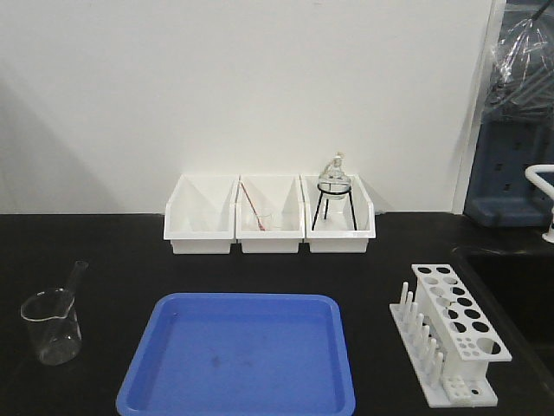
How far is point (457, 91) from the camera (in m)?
1.050
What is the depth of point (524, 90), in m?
0.961
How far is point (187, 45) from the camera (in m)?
0.997
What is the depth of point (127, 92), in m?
1.039
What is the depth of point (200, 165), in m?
1.112
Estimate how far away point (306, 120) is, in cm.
106.9
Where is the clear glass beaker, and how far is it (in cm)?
(55, 334), 71.0 cm
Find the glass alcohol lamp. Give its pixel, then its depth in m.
(334, 184), 1.016 m
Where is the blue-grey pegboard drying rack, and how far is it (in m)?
(516, 133), 1.059 m
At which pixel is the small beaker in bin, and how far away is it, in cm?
(260, 220), 107.4 cm
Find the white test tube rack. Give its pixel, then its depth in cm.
(453, 339), 61.7 cm
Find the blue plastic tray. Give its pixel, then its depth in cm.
(190, 345), 72.7 cm
